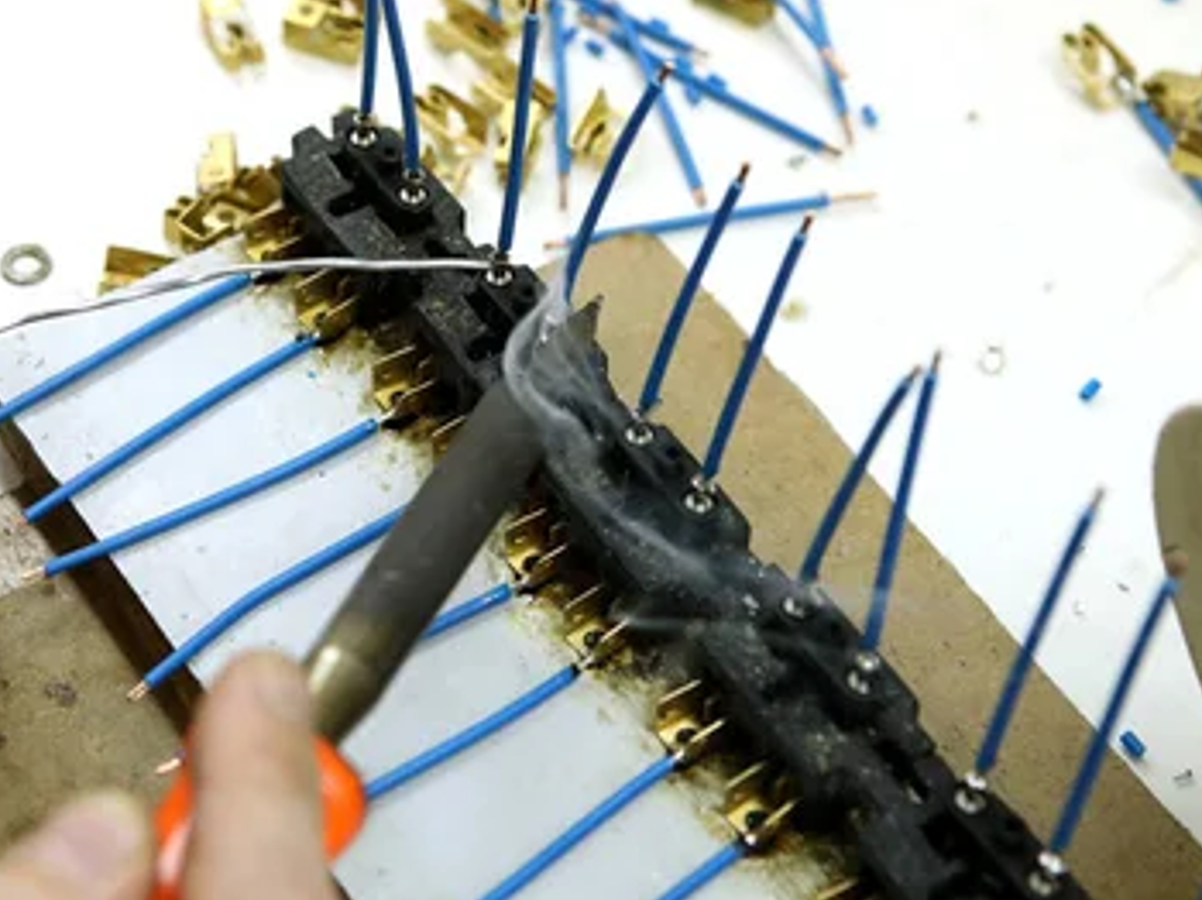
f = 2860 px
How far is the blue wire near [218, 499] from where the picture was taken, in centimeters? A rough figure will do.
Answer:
Approximately 49 cm.
